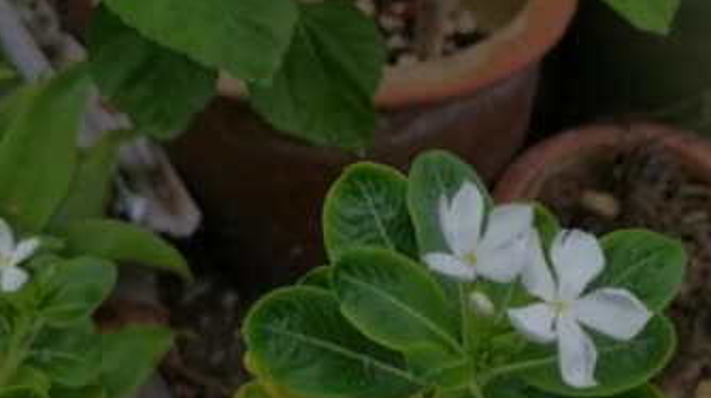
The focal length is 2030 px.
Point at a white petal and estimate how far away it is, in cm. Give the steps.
Pixel: (612, 313)
Opposite edges: (573, 305), (648, 320)
Apparent size = sqrt((648 - 573)^2 + (320 - 305)^2) = 76 px
Real size ≈ 2.0 cm
Distance = focal length * real size / apparent size = 2030 * 2.0 / 76 = 53.4 cm
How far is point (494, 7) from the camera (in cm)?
97.0
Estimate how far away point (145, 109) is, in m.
0.719
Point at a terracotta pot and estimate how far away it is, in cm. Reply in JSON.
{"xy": [686, 156], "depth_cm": 97.8}
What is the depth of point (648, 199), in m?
0.964
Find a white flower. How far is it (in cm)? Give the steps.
Pixel: (575, 305)
Opposite edges: (556, 235), (594, 384)
Apparent size = sqrt((594 - 556)^2 + (384 - 235)^2) = 154 px
Real size ≈ 4.0 cm
Distance = focal length * real size / apparent size = 2030 * 4.0 / 154 = 52.7 cm
